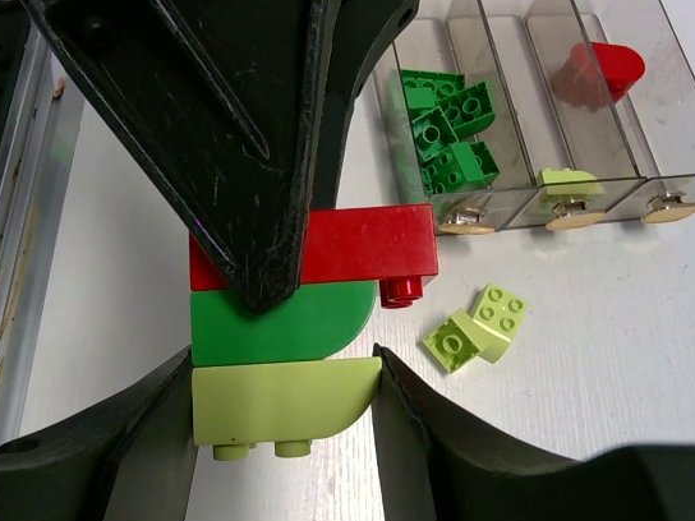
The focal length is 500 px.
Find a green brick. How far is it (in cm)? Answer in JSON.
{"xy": [498, 310], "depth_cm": 35.8}
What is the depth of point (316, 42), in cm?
10.7
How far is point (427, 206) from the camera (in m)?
0.129
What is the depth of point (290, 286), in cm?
11.7
